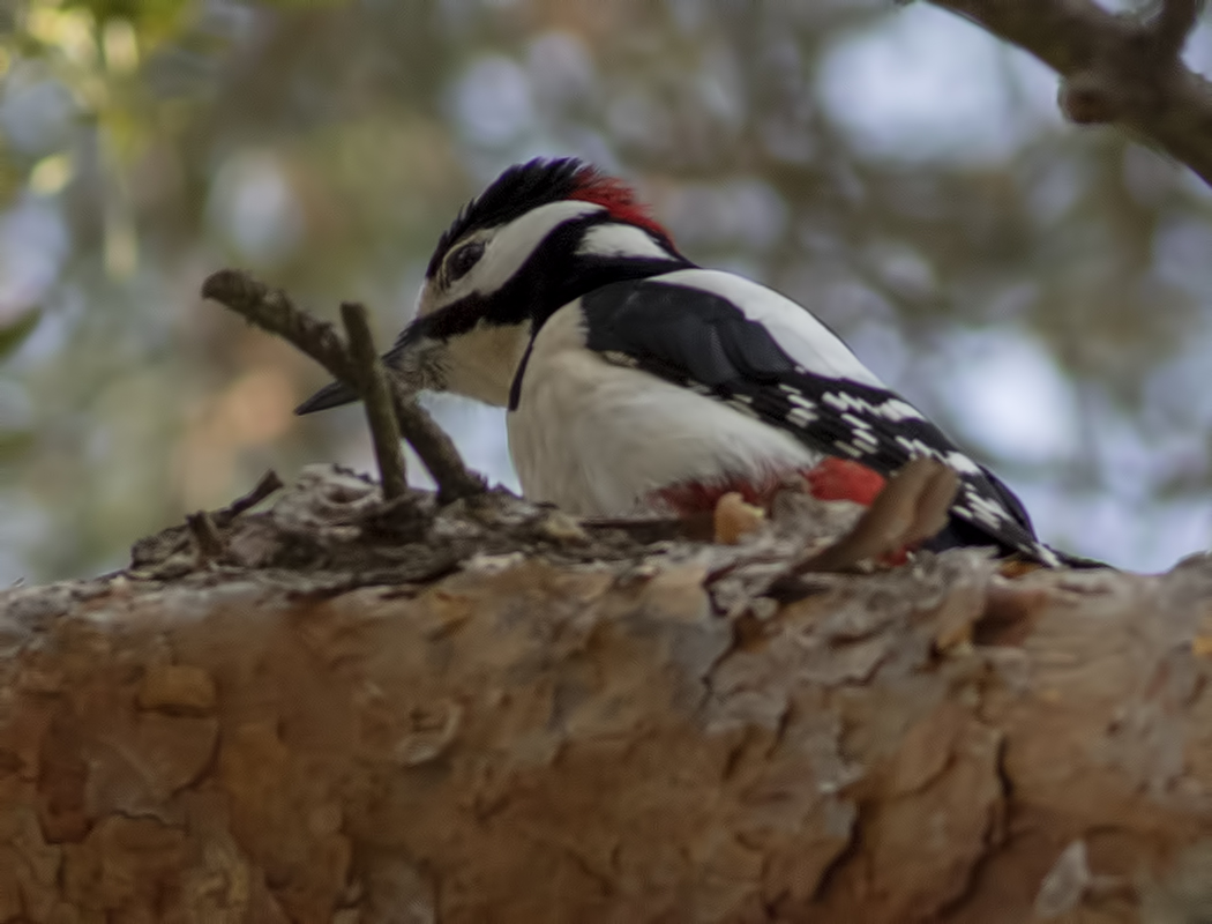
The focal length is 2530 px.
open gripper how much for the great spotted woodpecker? around 5.8 centimeters
